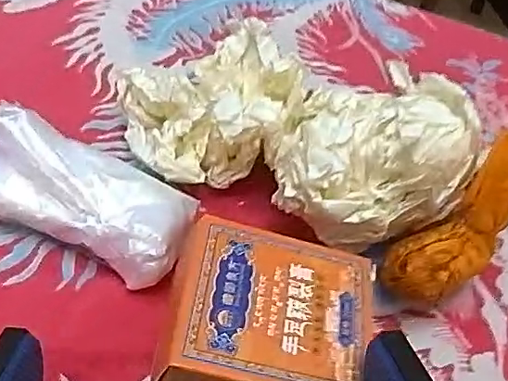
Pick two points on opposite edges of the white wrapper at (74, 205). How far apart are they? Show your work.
True size ≈ 3.1 cm
Opposite edges: (57, 239), (102, 152)
Size in the image = √((102 - 57)² + (239 - 152)²) = 98 px
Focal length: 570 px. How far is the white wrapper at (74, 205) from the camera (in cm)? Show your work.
Depth = focal length × true size / size in the image = 570 × 3.1 / 98 = 18.0 cm
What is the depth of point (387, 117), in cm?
16.3
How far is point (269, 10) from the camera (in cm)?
32.4
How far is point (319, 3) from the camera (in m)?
0.345
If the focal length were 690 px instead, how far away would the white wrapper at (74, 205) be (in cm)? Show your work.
Depth = focal length × true size / size in the image = 690 × 3.1 / 98 = 21.8 cm
